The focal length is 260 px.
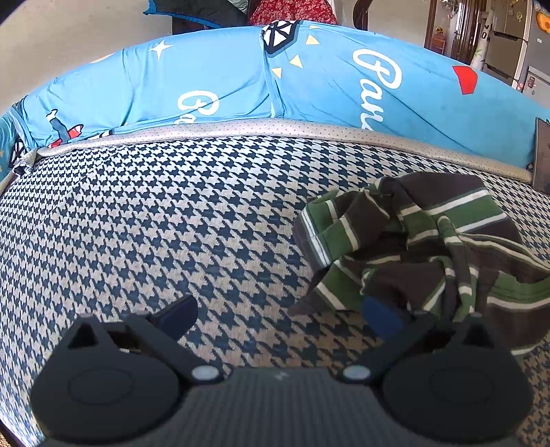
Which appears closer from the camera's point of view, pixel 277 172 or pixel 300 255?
pixel 300 255

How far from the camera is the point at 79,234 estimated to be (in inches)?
9.82

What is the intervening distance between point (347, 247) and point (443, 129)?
326mm

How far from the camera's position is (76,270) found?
8.54 inches

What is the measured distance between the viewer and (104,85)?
361 mm

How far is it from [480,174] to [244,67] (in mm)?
426

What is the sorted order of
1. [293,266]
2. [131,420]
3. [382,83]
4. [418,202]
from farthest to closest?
[382,83] → [293,266] → [418,202] → [131,420]

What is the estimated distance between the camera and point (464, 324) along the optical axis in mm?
71

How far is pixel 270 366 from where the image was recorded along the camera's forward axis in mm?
170

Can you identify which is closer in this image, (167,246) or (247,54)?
(167,246)

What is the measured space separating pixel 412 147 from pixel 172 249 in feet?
1.20

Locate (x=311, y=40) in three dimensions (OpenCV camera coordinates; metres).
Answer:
(0.048, -0.303, 0.307)

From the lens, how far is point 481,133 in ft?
1.06

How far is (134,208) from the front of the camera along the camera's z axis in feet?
0.91

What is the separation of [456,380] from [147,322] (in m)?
0.10

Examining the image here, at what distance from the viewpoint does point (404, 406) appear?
0.142ft

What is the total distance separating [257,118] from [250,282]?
11.08 inches

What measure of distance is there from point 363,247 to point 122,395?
0.18m

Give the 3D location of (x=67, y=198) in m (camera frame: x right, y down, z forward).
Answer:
(-0.332, -0.060, 0.292)

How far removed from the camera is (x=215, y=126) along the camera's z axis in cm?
37.4

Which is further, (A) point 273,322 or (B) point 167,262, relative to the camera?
(B) point 167,262

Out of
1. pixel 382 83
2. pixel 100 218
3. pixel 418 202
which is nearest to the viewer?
pixel 418 202

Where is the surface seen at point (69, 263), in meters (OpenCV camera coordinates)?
(-0.245, 0.031, 0.222)
